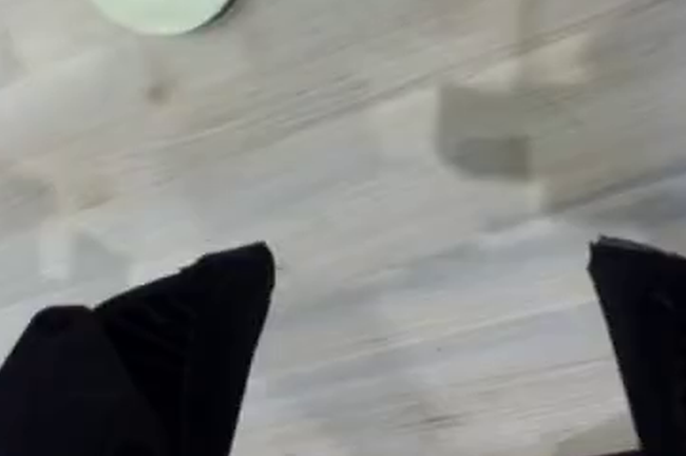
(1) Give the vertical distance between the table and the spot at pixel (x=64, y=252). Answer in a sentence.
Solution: It's 0.0 cm up.
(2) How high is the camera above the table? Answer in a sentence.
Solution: The camera is at 37.9 cm.
